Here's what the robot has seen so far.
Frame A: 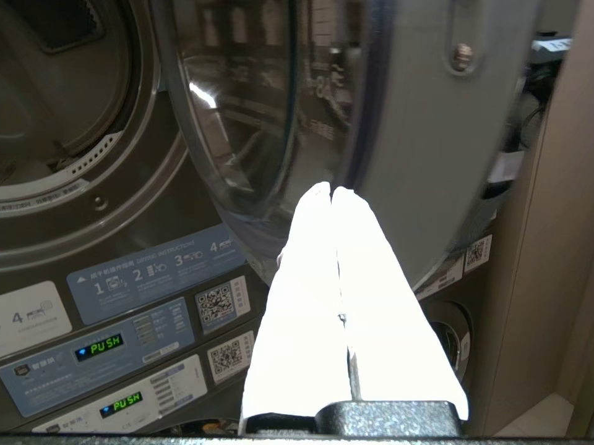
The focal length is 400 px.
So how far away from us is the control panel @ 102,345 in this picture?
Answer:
~0.632 m
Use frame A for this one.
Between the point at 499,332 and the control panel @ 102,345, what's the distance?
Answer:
~1.168 m
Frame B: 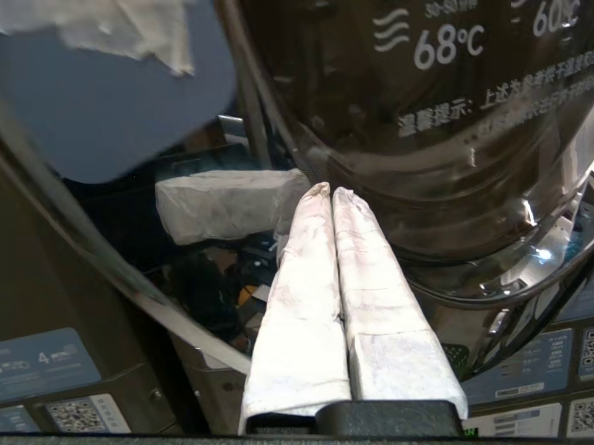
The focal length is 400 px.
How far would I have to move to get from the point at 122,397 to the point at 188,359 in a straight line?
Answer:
~0.131 m
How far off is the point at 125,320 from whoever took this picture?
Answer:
~0.513 m
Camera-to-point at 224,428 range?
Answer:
~0.562 m
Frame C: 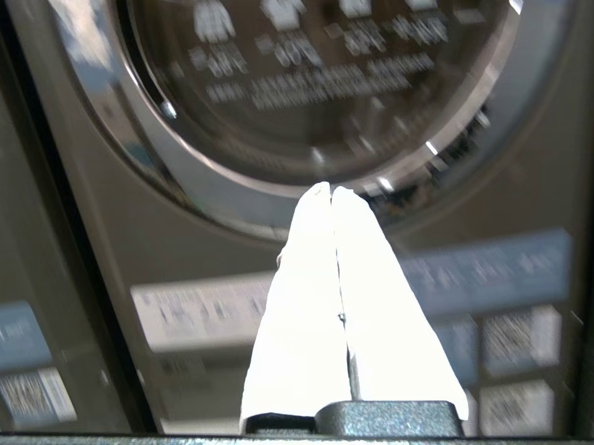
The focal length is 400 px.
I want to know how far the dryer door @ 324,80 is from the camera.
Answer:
~0.431 m
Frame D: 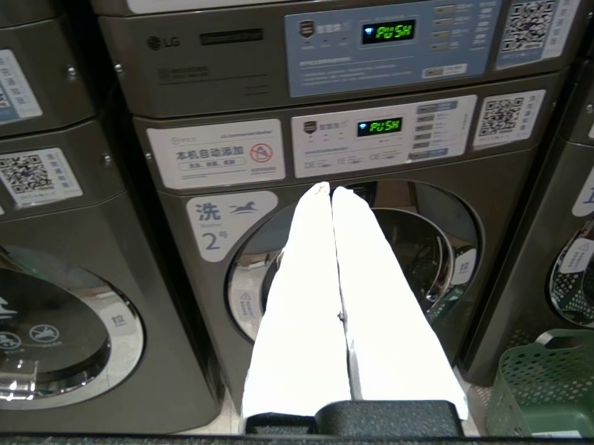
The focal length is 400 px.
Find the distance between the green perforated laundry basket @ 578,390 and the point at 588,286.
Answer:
~0.393 m
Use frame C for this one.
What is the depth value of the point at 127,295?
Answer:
~0.515 m
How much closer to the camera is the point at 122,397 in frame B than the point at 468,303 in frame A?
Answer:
0.601 m
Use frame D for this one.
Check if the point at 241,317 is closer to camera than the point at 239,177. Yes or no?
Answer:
No
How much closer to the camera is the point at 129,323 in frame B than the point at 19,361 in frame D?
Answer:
0.344 m
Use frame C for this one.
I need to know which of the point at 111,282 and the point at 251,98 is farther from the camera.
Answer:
The point at 111,282
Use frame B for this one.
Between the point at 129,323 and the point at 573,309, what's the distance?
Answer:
~0.540 m
